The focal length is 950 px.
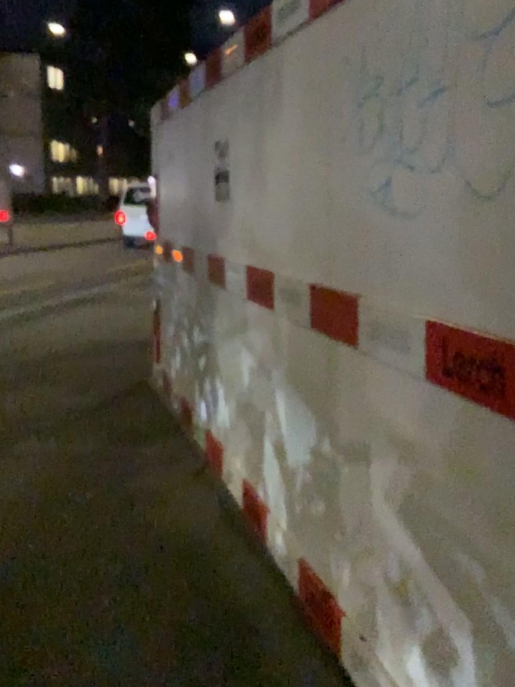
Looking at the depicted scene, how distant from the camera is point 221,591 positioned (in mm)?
3447

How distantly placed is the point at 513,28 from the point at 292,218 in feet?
5.73

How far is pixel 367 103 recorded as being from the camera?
2.55 meters

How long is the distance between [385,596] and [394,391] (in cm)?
57

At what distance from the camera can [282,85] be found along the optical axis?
346 cm

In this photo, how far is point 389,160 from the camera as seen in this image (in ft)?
7.93

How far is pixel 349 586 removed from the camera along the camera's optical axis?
2.91 m

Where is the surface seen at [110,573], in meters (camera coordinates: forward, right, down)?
(3.64, -0.54, 0.85)

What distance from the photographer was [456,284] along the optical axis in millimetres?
2058

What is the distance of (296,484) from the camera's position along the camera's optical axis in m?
3.51

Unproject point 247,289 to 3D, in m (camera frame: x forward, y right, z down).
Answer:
(4.14, -0.04, -0.23)

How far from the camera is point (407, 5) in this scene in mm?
2220

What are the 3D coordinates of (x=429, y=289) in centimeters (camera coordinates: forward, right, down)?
(220, 40, -13)

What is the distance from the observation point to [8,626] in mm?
3218
